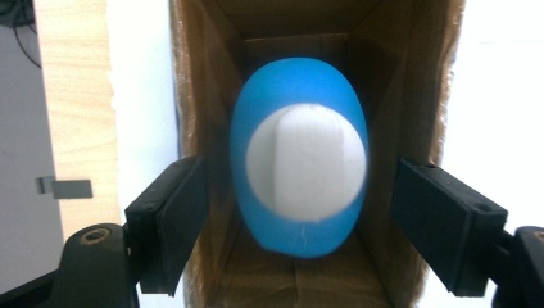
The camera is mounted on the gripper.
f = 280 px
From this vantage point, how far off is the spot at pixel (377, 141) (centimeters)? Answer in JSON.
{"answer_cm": 15.4}
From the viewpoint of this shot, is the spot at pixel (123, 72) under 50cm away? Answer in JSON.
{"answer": true}
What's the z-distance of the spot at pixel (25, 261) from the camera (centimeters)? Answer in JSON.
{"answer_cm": 104.6}
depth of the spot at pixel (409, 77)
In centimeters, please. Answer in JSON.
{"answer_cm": 12.0}
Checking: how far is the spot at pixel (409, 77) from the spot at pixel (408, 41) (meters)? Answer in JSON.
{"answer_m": 0.017}
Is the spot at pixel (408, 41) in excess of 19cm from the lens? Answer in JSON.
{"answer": false}
